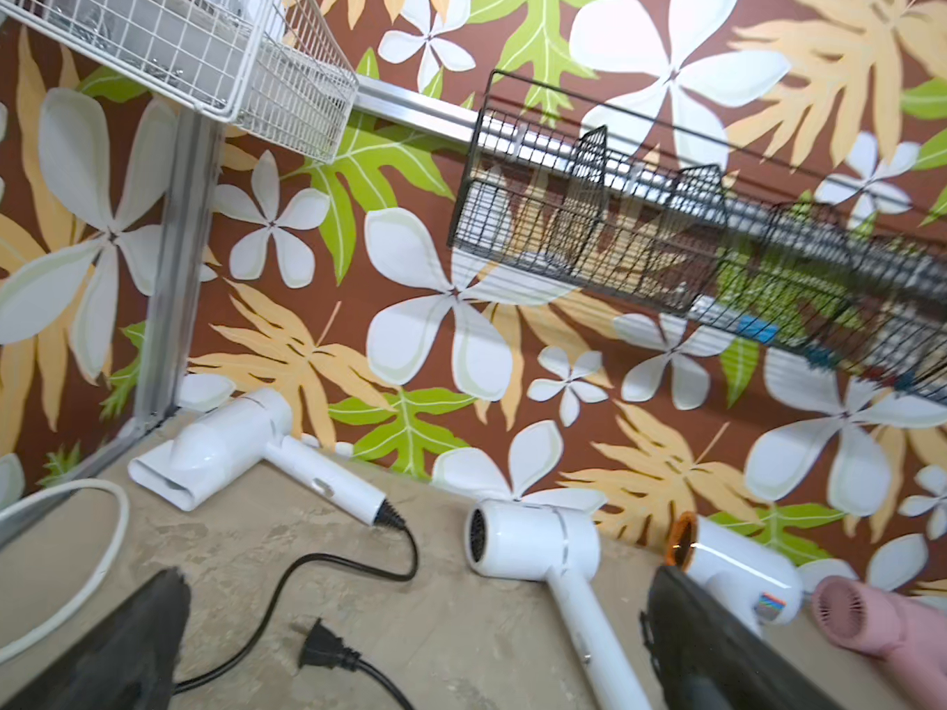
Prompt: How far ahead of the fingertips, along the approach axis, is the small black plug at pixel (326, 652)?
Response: 13.0 cm

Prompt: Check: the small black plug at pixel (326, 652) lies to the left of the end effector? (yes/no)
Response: yes

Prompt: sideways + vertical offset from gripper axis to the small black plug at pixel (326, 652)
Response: left 6.5 cm and down 24.0 cm

